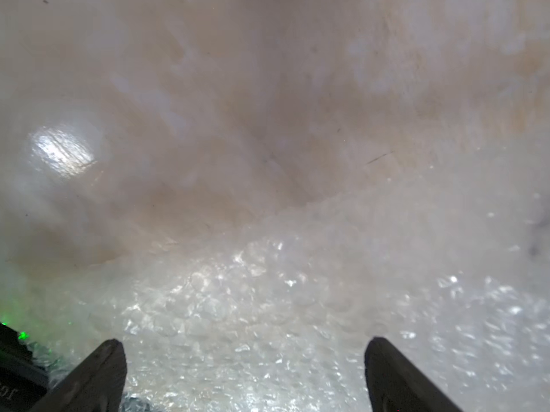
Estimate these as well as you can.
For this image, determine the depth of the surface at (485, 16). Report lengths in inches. 5.0 inches.
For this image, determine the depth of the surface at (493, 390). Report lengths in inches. 8.8 inches.
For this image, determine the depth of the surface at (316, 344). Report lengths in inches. 6.2 inches.
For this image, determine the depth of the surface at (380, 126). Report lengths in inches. 5.0 inches.
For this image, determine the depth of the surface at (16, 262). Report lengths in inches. 3.8 inches.
